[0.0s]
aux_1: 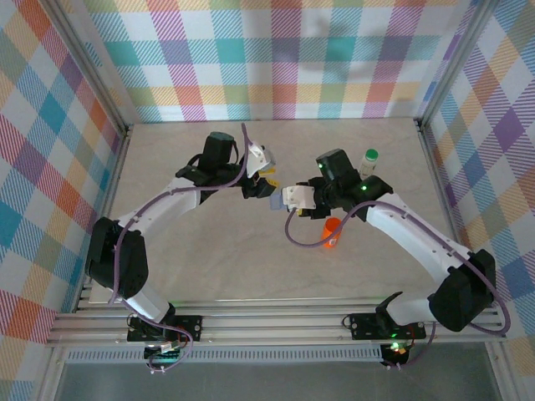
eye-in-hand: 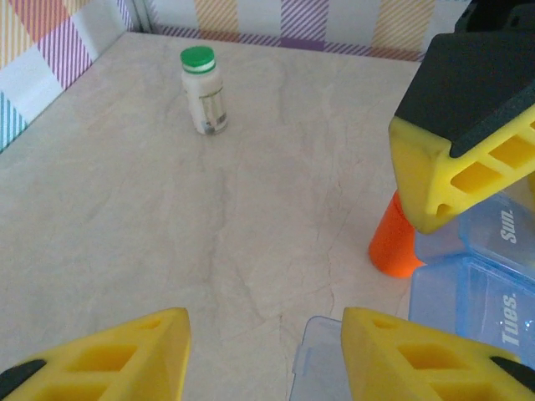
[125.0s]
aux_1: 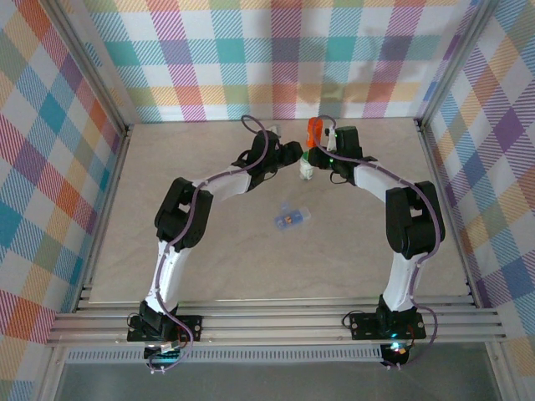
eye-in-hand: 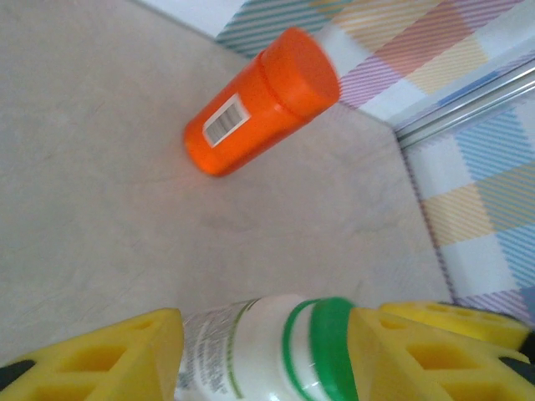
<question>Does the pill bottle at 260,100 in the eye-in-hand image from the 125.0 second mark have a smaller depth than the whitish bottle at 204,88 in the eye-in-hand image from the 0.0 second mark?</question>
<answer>Yes.</answer>
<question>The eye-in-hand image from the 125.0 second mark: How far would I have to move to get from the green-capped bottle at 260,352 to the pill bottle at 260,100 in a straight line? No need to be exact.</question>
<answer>13 cm.</answer>
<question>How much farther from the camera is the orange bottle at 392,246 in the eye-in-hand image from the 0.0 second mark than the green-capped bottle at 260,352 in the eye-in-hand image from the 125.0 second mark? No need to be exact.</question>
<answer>16 cm.</answer>
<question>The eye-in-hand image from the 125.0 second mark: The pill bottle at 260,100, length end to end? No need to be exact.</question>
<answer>11 cm.</answer>
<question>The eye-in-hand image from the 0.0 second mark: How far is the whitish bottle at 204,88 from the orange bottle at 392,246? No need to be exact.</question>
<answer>28 cm.</answer>
